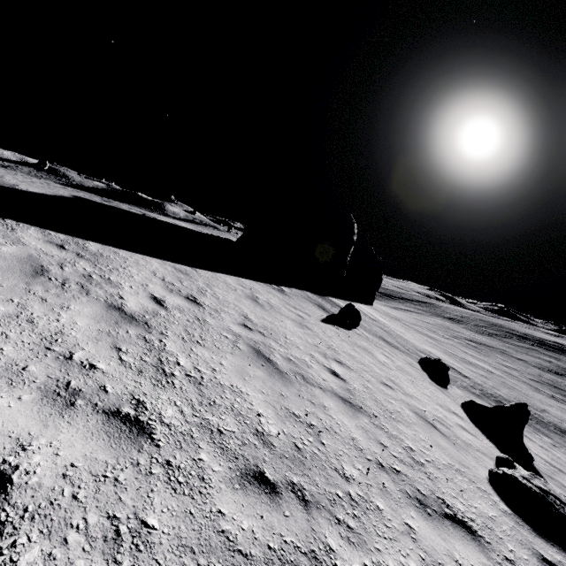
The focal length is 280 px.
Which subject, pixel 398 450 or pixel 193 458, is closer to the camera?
pixel 193 458

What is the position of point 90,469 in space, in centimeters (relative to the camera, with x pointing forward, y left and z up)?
(209, 142, -137)

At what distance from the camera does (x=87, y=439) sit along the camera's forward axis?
229 centimetres

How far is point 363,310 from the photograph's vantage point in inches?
933

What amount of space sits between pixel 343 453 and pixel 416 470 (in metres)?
1.43

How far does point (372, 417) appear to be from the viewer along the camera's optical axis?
17.4ft

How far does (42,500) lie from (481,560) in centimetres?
435

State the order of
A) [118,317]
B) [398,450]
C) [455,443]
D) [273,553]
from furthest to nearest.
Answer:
[455,443] → [398,450] → [118,317] → [273,553]

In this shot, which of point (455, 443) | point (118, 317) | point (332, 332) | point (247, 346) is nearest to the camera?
point (118, 317)

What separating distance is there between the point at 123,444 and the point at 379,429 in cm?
420

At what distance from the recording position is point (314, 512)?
2689 millimetres

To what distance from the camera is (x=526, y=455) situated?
8352 millimetres

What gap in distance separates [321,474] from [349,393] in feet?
9.35

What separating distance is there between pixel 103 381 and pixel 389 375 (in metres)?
8.01

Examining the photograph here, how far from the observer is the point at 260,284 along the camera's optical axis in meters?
12.9

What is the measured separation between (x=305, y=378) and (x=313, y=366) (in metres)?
0.88

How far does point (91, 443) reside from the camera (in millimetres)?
2273

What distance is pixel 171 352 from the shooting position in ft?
13.5

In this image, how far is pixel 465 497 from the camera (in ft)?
13.9

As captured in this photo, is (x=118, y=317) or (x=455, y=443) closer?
(x=118, y=317)

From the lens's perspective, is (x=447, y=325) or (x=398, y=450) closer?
(x=398, y=450)

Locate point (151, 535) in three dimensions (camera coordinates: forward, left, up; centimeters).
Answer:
(189, 88, -168)

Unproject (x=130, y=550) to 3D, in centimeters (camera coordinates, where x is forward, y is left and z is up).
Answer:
(176, 95, -166)
